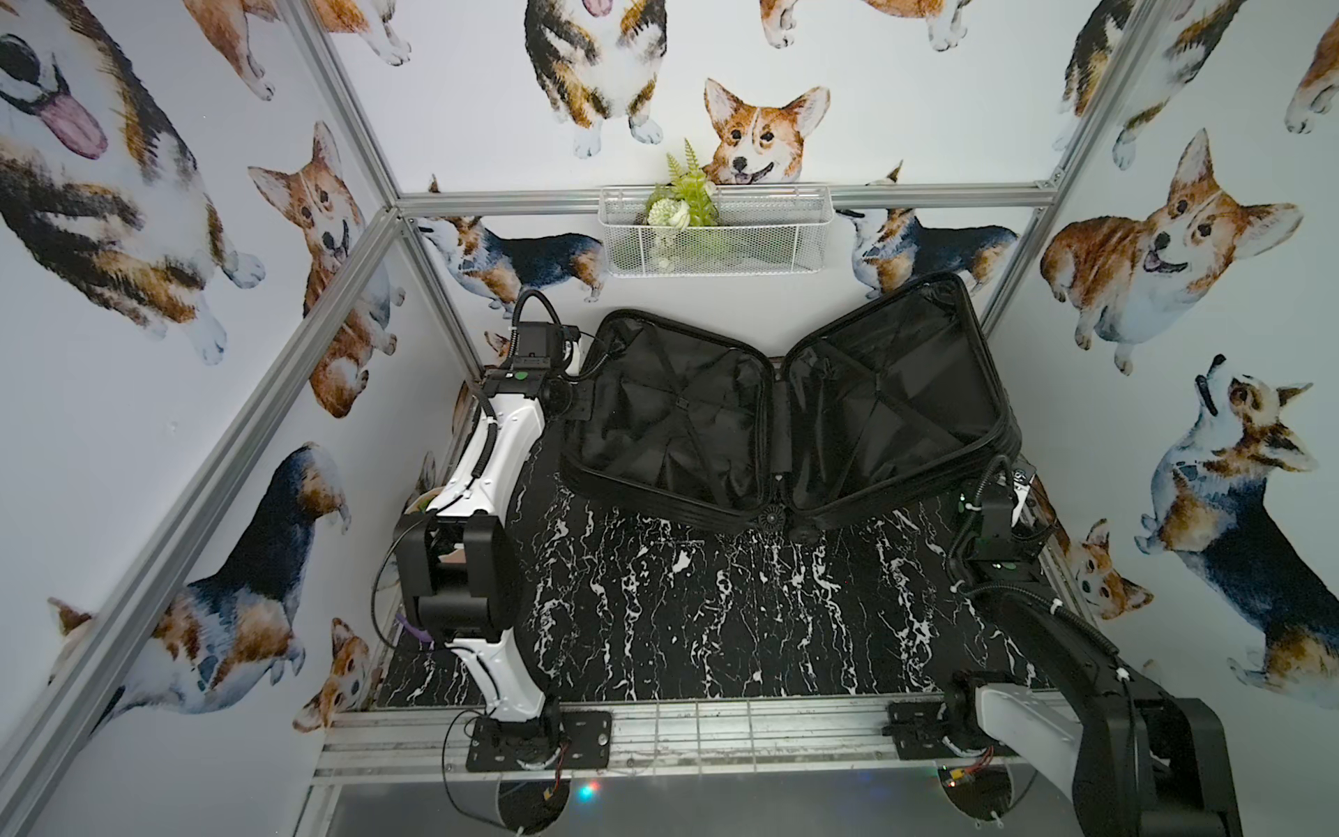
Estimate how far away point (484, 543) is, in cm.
46.7
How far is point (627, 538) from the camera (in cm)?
96.2
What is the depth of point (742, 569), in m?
0.922
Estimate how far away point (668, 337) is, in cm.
110.8
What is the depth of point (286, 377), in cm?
65.4
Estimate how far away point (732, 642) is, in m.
0.843
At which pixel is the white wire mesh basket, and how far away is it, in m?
(640, 240), 0.876 m
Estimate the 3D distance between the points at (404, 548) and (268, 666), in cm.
38.9
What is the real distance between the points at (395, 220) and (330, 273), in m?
0.199
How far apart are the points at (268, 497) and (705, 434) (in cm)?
69.1
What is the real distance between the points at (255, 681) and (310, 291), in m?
0.512
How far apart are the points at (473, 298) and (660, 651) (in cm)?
81.4
